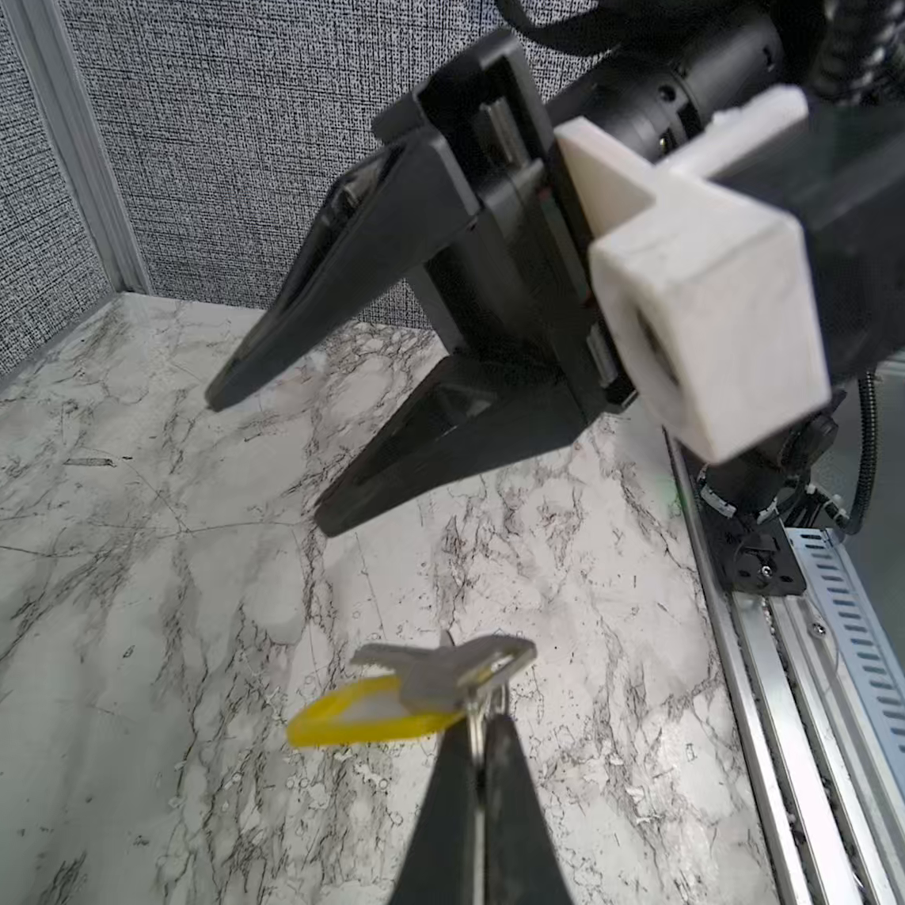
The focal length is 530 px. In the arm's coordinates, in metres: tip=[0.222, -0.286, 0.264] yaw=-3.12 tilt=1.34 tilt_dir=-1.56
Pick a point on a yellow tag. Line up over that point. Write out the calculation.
Yellow tag: at (360, 715)
Going straight down, the gripper lands at: (470, 750)
Error right in the picture ≈ -0.021 m
Error up in the picture ≈ 0.007 m
Picture right, in the arm's axes = (cos(yaw), sin(yaw)) = (cos(-3.12), sin(-3.12)) = (-1.000, -0.022)
Picture up, in the arm's axes = (-sin(yaw), cos(yaw)) = (0.022, -1.000)
Move = error right × picture right + error up × picture up = -0.021 × (-1.000, -0.022) + 0.007 × (0.022, -1.000) = (0.021, -0.007) m
New position = tip + move = (0.222, -0.286) + (0.021, -0.007) = (0.243, -0.293) m
Distance to move = √(0.021² + (-0.007)²) = 0.022 m
Lined up to begin with (within 0.02 m)? 0.022 ≥ 0.02, so no
